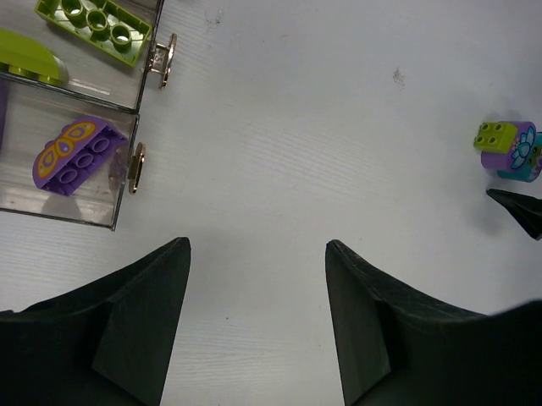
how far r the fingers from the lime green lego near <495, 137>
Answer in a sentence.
I estimate 37.2 centimeters.

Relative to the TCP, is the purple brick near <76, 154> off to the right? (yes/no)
no

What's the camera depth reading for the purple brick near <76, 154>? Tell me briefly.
22.1 centimeters from the camera.

